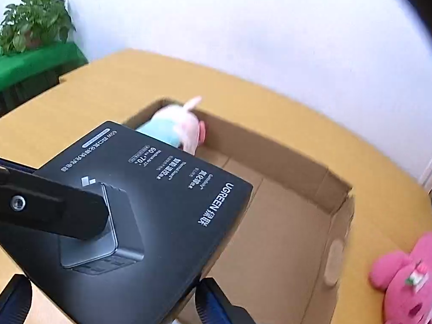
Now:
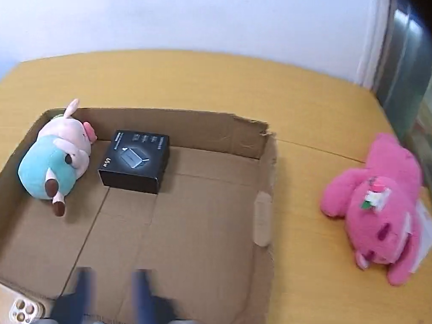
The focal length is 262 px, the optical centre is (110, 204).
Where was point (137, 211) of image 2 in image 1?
hidden
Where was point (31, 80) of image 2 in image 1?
[136, 67]
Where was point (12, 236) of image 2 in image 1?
hidden
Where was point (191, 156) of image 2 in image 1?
[277, 190]
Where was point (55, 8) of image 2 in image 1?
[181, 11]
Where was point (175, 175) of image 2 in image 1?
[263, 202]
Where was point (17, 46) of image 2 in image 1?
[130, 32]
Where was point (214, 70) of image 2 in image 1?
[308, 124]
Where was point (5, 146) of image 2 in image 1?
[102, 115]
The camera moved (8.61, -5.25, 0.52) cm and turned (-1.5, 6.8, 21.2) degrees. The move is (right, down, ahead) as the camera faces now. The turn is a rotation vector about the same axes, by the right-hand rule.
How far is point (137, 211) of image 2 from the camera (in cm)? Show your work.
In image 1: hidden, so can't triangulate
Depth ≈ 38.9 cm
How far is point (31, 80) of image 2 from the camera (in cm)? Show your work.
In image 1: (136, 67)
Lens distortion: too large to triangulate
Depth ≈ 78.5 cm
